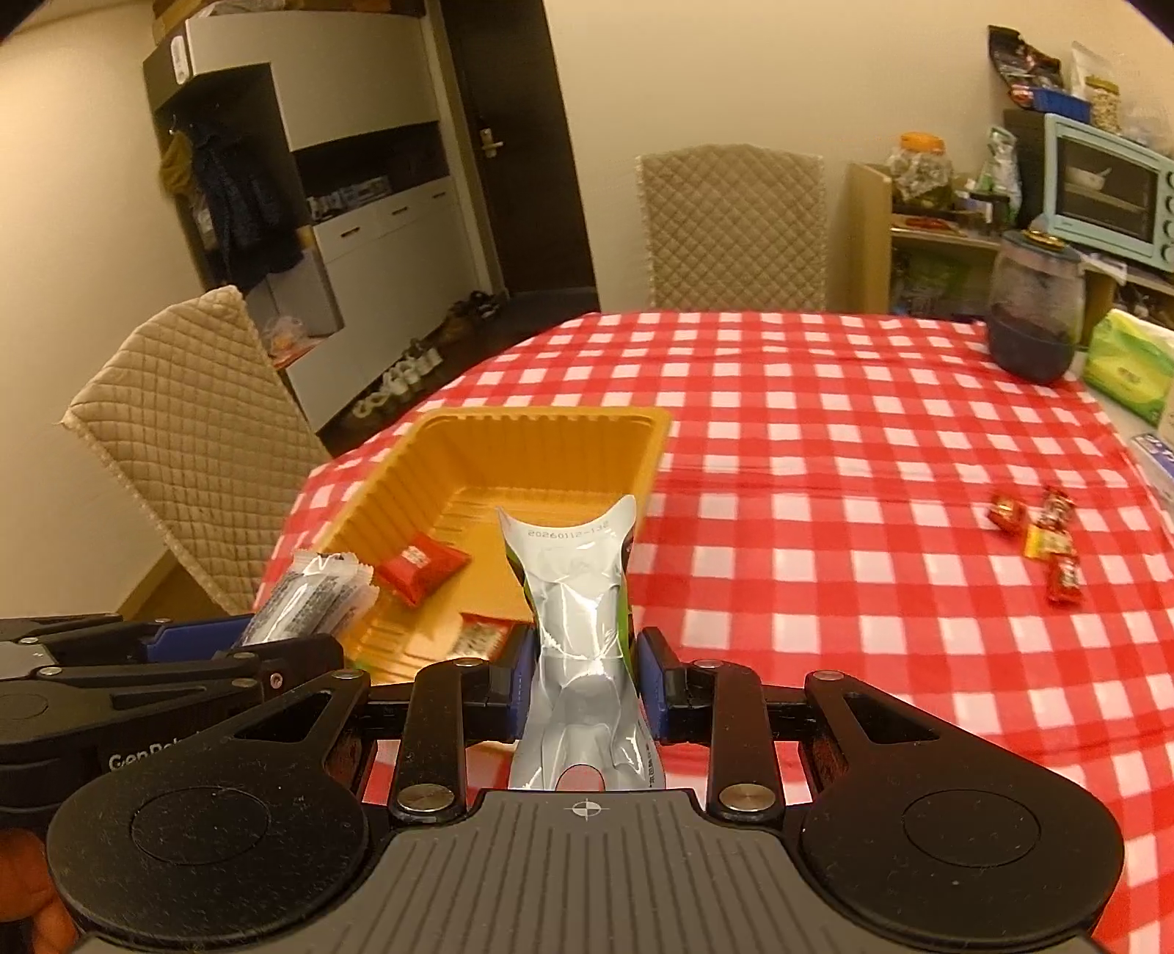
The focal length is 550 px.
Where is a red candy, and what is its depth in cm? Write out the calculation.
Position in the image: (423, 566)
Endpoints: (406, 548), (439, 586)
Size in pixels = √((439 - 406)² + (586 - 548)²) = 50 px
Actual size ≈ 3.6 cm
Depth = focal length × actual size / size in pixels = 550 × 3.6 / 50 = 39.6 cm
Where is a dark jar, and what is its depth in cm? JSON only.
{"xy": [1035, 316], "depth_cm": 42.3}
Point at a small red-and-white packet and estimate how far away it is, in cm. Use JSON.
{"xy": [481, 635], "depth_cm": 31.3}
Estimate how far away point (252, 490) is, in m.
0.89
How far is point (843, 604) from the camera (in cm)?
31.4
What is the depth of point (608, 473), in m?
0.42
